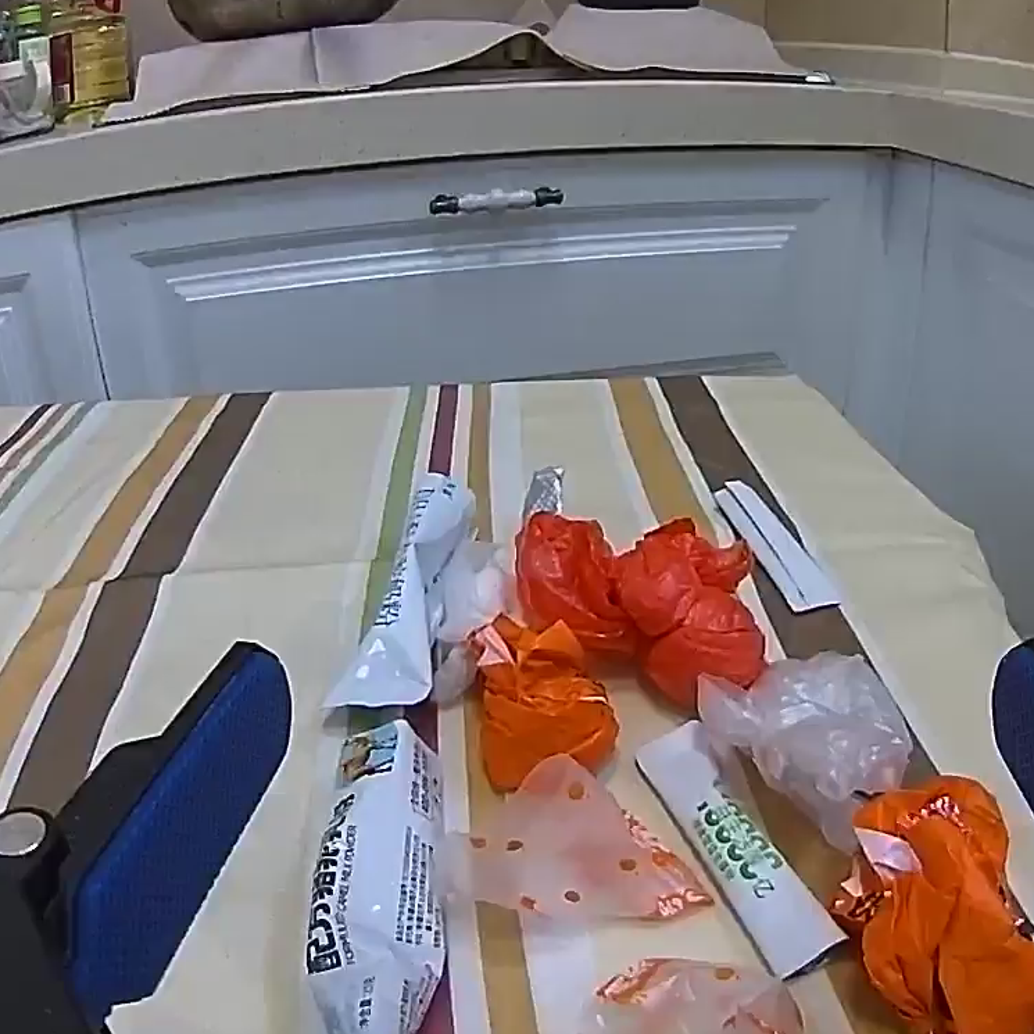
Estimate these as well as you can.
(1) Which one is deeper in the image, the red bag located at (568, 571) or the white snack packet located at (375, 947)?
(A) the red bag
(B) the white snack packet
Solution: (A) the red bag
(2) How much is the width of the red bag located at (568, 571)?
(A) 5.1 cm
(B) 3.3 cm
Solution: (B) 3.3 cm
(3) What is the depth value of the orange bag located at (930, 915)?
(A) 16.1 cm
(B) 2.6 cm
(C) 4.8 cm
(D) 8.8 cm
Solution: (A) 16.1 cm
